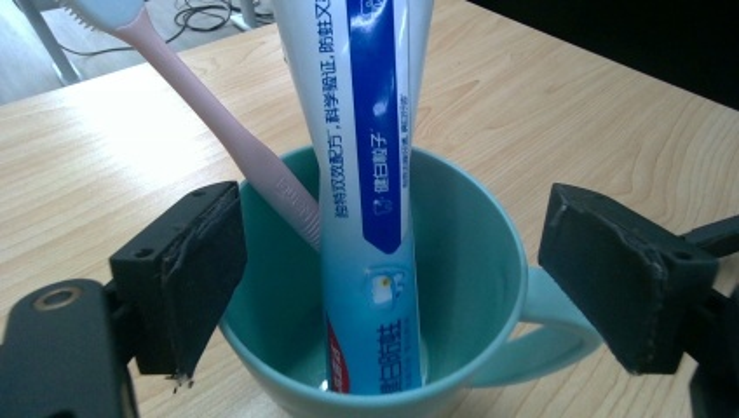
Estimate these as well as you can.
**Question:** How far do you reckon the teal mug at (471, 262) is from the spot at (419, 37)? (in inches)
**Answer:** about 3.0 inches

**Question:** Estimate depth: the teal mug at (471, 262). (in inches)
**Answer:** about 5.2 inches

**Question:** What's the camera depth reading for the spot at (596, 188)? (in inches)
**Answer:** about 10.6 inches

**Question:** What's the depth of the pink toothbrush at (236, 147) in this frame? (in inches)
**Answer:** about 4.5 inches

